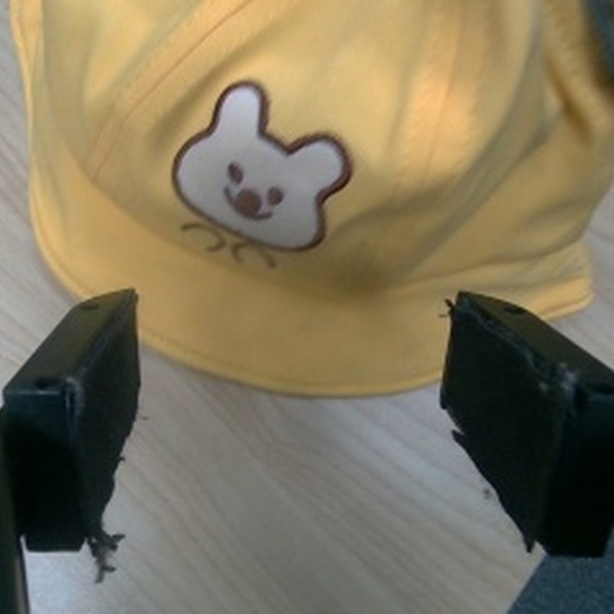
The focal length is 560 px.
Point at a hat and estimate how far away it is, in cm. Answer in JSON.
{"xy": [318, 162], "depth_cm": 13.3}
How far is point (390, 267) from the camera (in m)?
0.161
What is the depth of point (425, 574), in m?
0.196
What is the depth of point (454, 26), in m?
0.125
